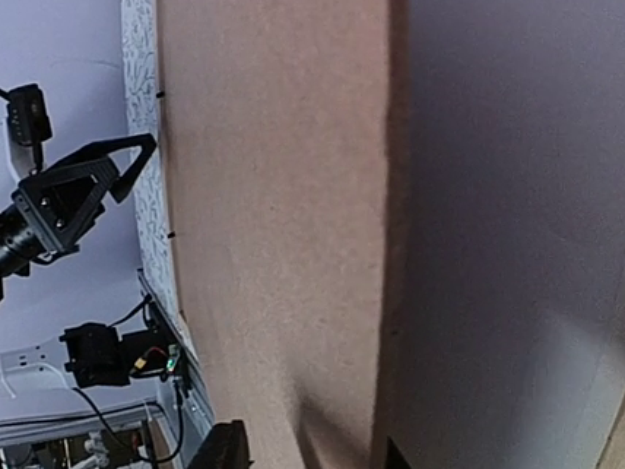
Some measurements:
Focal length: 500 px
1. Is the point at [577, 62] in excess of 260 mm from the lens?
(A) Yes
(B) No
B
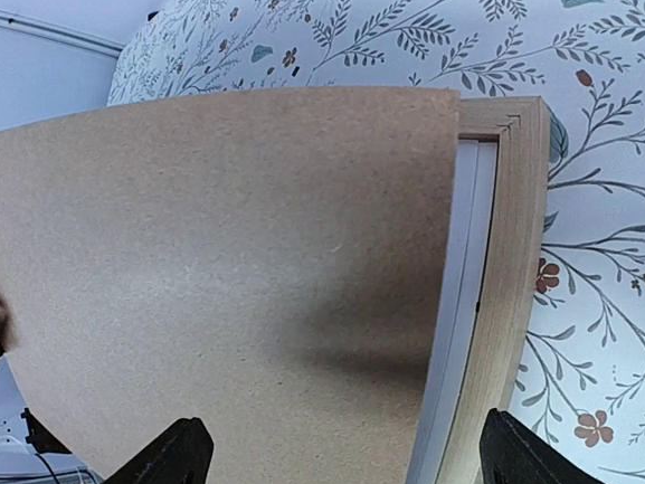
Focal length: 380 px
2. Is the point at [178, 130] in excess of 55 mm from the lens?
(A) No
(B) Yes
B
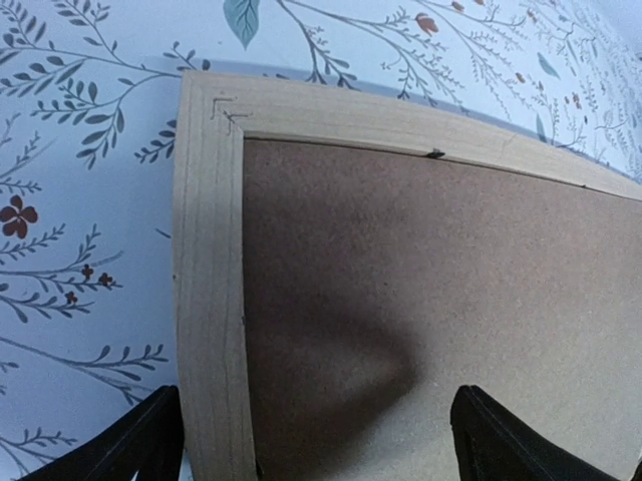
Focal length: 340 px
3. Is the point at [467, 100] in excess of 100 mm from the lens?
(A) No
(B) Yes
B
